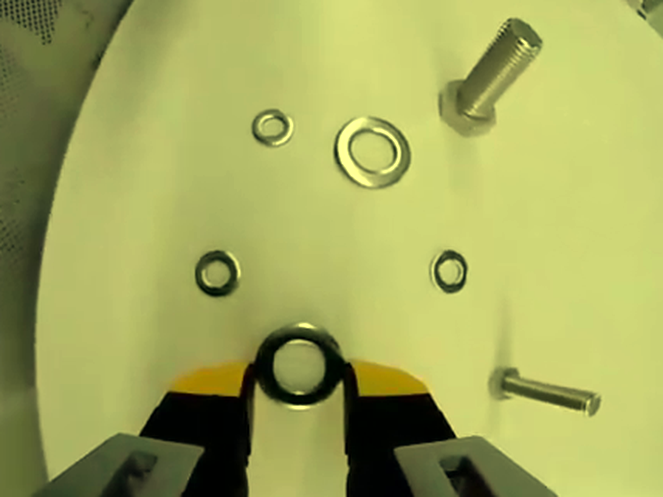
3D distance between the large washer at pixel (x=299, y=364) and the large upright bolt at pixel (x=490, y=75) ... 15.0 cm
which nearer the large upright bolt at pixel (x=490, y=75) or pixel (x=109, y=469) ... pixel (x=109, y=469)
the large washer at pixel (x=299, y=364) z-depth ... 12.9 cm
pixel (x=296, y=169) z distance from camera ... 14.3 cm
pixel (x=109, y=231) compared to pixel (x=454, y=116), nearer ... pixel (x=109, y=231)
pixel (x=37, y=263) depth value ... 12.4 cm
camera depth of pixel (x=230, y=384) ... 8.9 cm
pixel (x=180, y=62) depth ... 14.7 cm
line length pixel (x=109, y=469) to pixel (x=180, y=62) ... 18.6 cm
